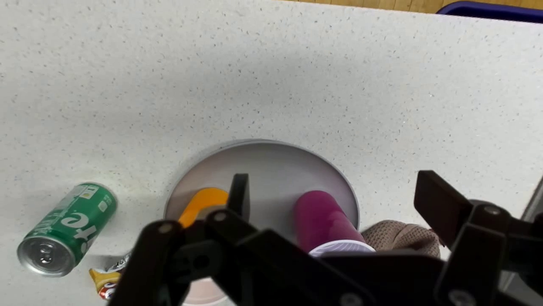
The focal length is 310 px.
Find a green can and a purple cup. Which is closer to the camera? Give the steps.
Green can: at (55, 245), depth ≈ 30.5 cm
Purple cup: at (323, 225), depth ≈ 33.7 cm
Comparison: 30.5 < 33.7
Closer to the camera: green can
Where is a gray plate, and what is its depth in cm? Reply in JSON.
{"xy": [289, 171], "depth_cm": 39.8}
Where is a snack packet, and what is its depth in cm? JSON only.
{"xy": [104, 276], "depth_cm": 40.7}
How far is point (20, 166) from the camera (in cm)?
37.8
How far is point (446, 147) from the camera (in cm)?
39.7
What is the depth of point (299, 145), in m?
0.387
